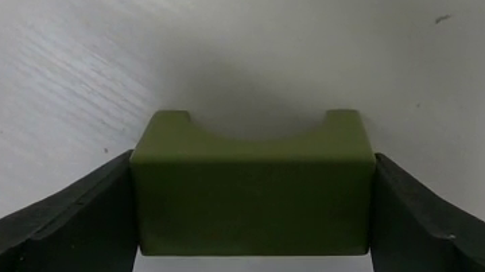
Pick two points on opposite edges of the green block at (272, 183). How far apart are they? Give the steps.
Real span ≈ 5.8 cm
Endpoints: (134, 183), (371, 183)
Apparent span = 371 − 134 = 237 px
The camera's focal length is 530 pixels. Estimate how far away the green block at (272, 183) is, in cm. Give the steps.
Depth = focal length × real span / apparent span = 530 × 5.8 / 237 = 13.0 cm
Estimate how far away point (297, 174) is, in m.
0.129
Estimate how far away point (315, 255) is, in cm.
13.8
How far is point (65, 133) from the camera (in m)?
0.156
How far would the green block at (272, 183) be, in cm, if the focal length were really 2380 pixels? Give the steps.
Depth = focal length × real span / apparent span = 2380 × 5.8 / 237 = 58.2 cm
